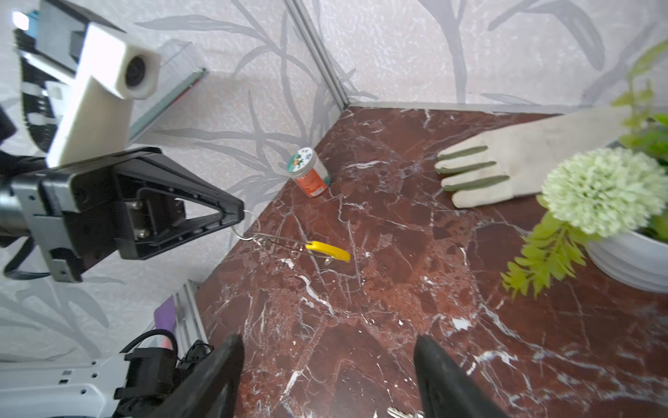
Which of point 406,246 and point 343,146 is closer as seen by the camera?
point 406,246

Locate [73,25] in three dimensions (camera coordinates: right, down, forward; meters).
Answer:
(-0.134, -0.093, 0.125)

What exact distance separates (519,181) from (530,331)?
0.200 meters

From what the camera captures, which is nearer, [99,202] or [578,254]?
[99,202]

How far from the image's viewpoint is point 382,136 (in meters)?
0.601

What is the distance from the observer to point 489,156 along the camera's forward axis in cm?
39.8

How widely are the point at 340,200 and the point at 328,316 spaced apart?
0.242m

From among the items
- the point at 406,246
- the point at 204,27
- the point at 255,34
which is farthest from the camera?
the point at 255,34

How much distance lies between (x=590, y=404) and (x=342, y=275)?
12.43 inches

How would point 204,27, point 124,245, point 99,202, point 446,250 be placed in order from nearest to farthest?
1. point 99,202
2. point 124,245
3. point 446,250
4. point 204,27

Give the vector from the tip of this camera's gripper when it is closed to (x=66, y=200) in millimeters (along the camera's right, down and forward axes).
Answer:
(-141, -56, 35)

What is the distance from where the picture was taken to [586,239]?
0.195 metres

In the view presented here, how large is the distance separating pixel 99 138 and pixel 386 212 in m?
0.413

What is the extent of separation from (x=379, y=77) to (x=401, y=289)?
542mm

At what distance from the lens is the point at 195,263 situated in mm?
705

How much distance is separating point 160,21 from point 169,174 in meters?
0.543

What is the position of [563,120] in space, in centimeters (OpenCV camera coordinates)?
(37.5, -13.3, 36.9)

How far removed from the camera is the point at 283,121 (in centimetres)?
73.1

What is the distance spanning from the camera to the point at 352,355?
1.172 feet

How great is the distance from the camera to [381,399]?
309 mm

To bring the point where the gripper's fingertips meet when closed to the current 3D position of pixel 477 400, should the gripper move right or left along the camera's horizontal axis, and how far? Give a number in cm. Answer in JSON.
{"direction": "right", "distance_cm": 3.8}

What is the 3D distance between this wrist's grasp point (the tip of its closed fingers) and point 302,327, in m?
0.362

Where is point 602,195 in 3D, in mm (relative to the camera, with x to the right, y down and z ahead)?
(202, -10, 171)

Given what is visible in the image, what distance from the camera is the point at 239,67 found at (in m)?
0.616

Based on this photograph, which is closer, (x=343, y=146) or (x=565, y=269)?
(x=565, y=269)

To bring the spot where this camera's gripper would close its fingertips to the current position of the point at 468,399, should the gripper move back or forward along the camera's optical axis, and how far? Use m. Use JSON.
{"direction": "back", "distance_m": 0.036}

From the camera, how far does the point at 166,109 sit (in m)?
0.467
